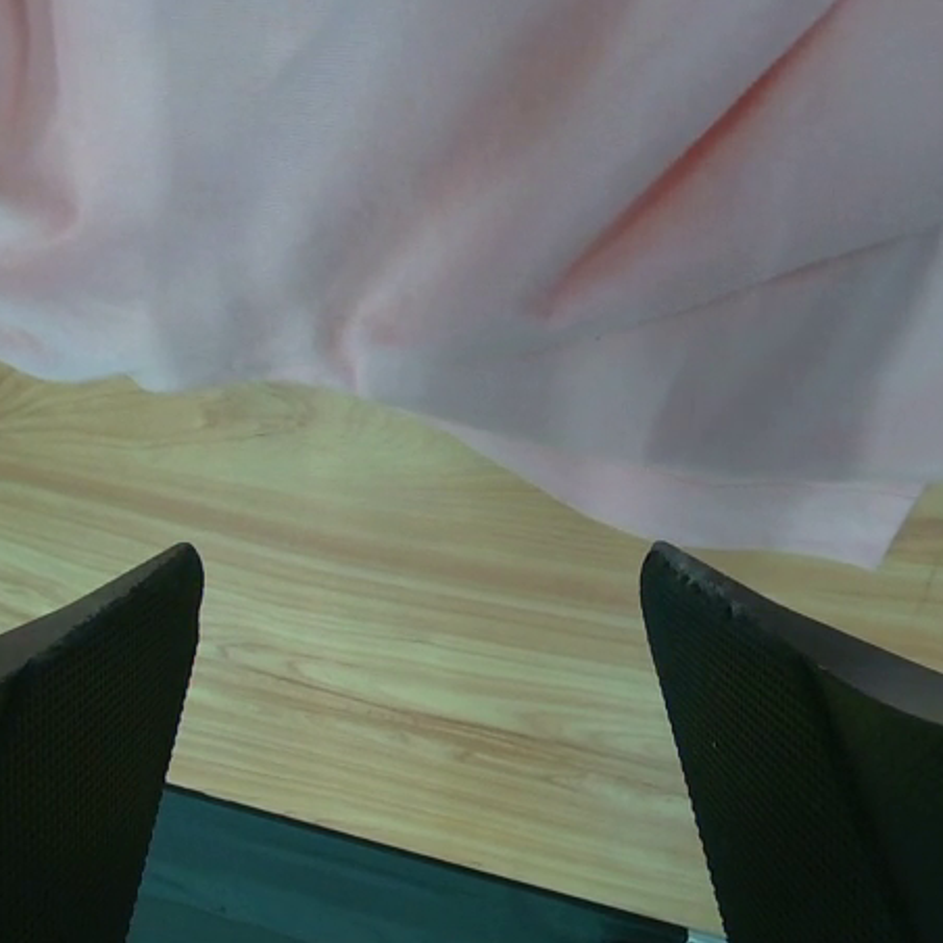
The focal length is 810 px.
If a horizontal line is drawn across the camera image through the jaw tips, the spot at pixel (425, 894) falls below it.
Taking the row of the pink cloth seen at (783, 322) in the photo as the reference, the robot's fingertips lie below it.
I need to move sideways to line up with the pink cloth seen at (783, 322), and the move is 76 millimeters right.
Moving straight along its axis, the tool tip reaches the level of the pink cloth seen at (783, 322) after 52 millimeters.
